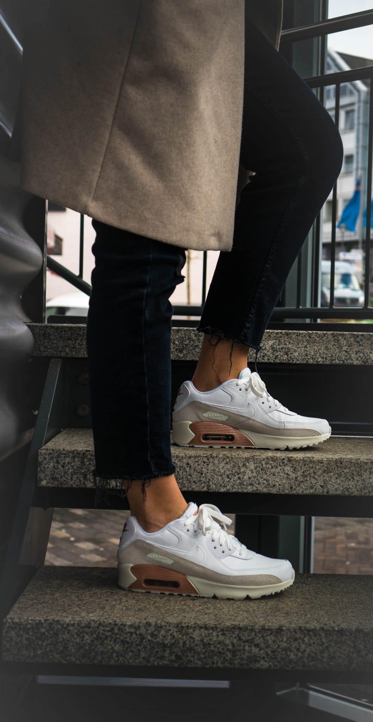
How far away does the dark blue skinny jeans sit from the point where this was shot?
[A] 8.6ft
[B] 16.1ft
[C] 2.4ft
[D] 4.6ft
D
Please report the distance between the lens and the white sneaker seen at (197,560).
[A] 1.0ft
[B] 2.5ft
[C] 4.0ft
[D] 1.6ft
C
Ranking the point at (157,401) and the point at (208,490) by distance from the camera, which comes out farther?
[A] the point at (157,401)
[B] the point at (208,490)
B
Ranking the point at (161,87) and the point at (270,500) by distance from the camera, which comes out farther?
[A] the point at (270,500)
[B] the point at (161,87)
A
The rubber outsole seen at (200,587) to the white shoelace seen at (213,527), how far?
0.3ft.
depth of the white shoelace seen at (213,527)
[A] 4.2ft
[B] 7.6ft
A
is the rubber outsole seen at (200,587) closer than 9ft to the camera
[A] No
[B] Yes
B
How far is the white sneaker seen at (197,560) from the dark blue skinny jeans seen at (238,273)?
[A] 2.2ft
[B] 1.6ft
B
